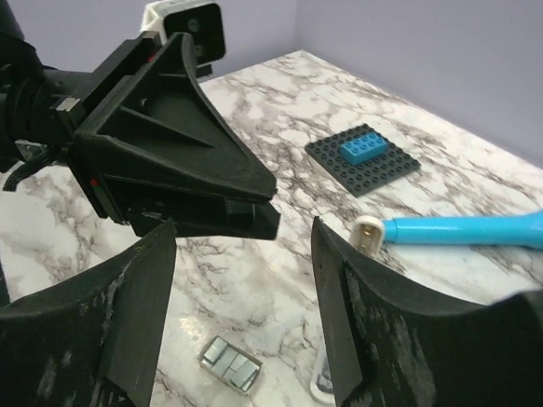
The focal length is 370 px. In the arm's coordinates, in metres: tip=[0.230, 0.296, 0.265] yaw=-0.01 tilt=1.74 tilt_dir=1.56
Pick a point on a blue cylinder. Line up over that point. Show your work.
Blue cylinder: at (529, 230)
Going straight down, the gripper lands: below the picture
Offset right in the picture ≈ 0.324 m
Offset up in the picture ≈ 0.185 m
Picture right, in the arm's axes = (cos(yaw), sin(yaw)) = (cos(-0.01), sin(-0.01)) = (1.000, -0.010)
Picture up, in the arm's axes = (-sin(yaw), cos(yaw)) = (0.010, 1.000)
Move = offset right * picture right + offset up * picture up = 0.324 * (1.000, -0.010) + 0.185 * (0.010, 1.000) = (0.326, 0.182) m
New position = tip + move = (0.230, 0.296) + (0.326, 0.182) = (0.556, 0.478) m
Distance to move = sqrt(0.326^2 + 0.182^2) = 0.373 m
Lined up before moving (within 0.02 m)? 0.373 >= 0.02, so no
